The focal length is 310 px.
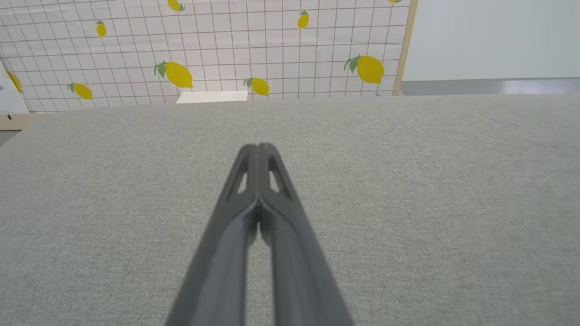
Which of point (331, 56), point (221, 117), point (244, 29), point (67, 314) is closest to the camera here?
point (67, 314)

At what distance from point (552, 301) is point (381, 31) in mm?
797

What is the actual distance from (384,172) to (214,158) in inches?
6.82

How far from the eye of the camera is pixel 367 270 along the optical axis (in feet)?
0.771

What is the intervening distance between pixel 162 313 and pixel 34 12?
1.010 meters

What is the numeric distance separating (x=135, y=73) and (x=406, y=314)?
3.151 ft

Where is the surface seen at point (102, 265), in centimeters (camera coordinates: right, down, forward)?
(-14.5, 8.0, 22.7)

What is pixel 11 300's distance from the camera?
0.667 feet

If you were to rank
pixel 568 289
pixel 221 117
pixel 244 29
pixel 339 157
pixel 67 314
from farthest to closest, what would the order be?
pixel 244 29
pixel 221 117
pixel 339 157
pixel 568 289
pixel 67 314

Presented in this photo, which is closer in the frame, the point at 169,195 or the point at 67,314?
the point at 67,314

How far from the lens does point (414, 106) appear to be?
43.5 centimetres

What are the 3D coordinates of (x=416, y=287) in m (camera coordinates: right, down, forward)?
(0.084, 0.084, 0.228)

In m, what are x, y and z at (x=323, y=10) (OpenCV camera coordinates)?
(0.092, -0.419, 0.822)

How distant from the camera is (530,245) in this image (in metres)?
0.257

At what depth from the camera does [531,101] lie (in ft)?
1.504

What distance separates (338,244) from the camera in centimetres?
25.0

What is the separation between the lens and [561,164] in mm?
333

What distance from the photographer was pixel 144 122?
39.6cm

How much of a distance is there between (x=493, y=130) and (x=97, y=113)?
531 millimetres

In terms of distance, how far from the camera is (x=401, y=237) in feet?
0.844

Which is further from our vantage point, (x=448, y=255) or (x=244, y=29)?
(x=244, y=29)

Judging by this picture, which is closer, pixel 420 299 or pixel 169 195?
pixel 420 299

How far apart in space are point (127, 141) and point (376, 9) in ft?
2.466
